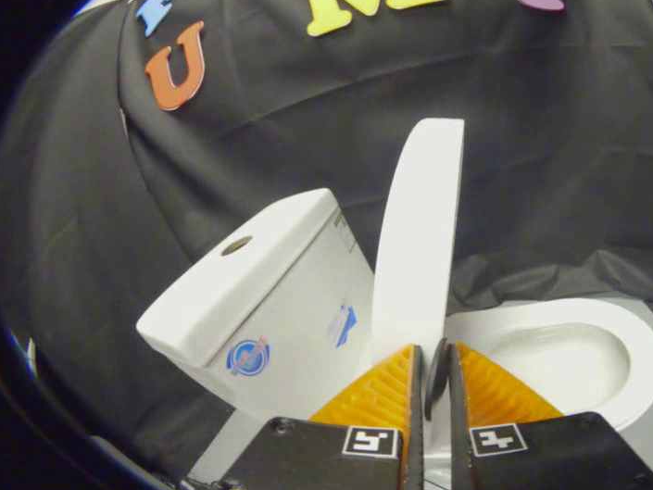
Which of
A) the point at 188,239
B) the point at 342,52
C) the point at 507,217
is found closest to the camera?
the point at 342,52

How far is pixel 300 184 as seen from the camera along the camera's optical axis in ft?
3.162

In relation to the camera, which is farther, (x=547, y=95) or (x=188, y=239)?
(x=188, y=239)

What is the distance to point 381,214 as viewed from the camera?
0.982 m

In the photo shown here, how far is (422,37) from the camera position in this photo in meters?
0.566

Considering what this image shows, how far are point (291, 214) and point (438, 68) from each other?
61.0 cm

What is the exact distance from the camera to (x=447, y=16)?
19.64 inches

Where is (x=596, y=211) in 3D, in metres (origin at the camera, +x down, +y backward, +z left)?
(-0.121, -0.675, -0.864)

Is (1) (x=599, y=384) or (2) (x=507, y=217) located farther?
(2) (x=507, y=217)

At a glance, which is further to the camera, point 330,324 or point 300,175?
point 300,175

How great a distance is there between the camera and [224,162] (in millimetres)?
970

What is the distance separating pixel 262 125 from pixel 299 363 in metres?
0.801

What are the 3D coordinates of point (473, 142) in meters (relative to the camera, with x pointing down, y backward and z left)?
(-0.342, -0.727, -0.401)

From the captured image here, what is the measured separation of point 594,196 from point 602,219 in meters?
0.110

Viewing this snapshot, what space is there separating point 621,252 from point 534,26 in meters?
0.956

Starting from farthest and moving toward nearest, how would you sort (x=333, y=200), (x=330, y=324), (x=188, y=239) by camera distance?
(x=188, y=239) > (x=333, y=200) > (x=330, y=324)

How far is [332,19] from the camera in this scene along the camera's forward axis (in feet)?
1.923

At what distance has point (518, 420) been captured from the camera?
0.063m

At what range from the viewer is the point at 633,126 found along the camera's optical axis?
0.428m

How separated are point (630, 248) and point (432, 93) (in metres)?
0.942

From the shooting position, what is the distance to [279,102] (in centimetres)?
80.0

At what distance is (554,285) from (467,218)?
1.648 feet

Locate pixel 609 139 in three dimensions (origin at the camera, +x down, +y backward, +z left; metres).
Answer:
(-0.366, -0.519, -0.789)
